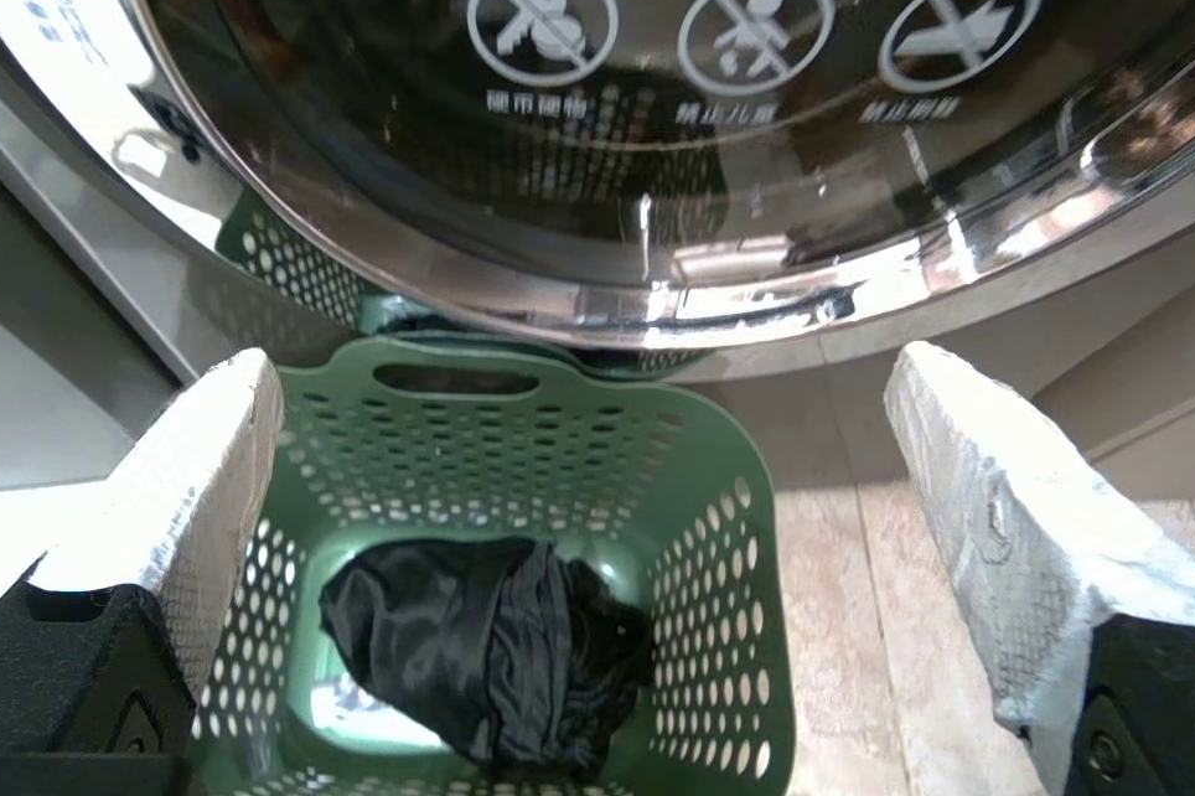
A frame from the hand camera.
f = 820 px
[request] From this photo, how wide is the crumpled black garment? Roughly is fine.
[reply] 177 mm
[request] Depth of the crumpled black garment from the viewer? Roughly is fine.
[reply] 621 mm
[request] What's the end-to-end length of the crumpled black garment? Roughly is fine.
[reply] 254 mm
